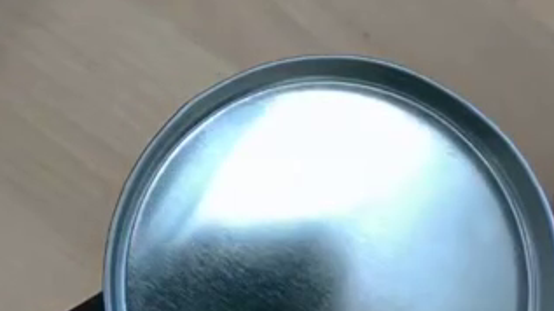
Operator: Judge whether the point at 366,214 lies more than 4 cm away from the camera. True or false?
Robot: true
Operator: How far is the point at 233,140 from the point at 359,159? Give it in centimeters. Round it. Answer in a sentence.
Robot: The distance from the point at 233,140 to the point at 359,159 is 2 cm.
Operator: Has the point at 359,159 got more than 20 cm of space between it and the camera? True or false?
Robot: false
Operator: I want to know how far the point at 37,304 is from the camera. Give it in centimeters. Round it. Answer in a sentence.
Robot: Along the camera's viewing axis, the point at 37,304 is 18 cm out.
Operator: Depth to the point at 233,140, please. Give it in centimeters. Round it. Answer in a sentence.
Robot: The point at 233,140 has a depth from the camera of 9 cm.
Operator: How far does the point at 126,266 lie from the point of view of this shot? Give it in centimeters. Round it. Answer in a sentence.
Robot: Along the camera's viewing axis, the point at 126,266 is 8 cm out.
